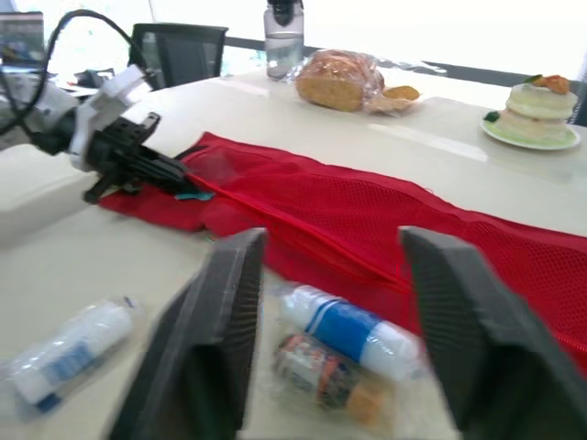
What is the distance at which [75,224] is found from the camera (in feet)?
1.136

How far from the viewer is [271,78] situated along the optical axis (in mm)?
746

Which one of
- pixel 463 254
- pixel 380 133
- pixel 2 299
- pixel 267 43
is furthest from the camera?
pixel 267 43

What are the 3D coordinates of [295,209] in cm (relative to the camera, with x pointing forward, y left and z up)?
(32.4, 0.0, 0.9)

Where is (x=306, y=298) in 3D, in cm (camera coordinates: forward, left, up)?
(22.2, -0.7, -4.9)

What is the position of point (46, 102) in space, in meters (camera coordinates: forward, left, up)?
(0.312, 0.219, 0.103)

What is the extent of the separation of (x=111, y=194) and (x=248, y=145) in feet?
0.540

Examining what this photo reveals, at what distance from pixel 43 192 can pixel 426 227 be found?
0.403 meters

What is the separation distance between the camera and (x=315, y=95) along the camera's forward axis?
0.578m

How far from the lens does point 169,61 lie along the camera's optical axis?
1.125 m

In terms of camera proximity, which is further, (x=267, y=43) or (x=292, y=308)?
(x=267, y=43)

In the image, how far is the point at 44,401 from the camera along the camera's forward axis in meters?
0.199

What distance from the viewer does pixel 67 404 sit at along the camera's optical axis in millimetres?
199

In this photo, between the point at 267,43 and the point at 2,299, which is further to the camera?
the point at 267,43

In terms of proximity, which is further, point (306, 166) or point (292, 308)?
point (306, 166)

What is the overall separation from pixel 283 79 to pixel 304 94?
16.1 cm

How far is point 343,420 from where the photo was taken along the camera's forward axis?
0.190 m

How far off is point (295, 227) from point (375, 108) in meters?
0.328

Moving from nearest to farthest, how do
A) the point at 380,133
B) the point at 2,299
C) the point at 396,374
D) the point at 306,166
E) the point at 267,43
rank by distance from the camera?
the point at 396,374
the point at 2,299
the point at 306,166
the point at 380,133
the point at 267,43

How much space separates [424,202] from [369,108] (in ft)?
0.903

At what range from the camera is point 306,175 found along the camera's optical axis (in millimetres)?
352

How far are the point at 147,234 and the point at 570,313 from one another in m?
0.334

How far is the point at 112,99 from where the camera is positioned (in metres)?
0.306
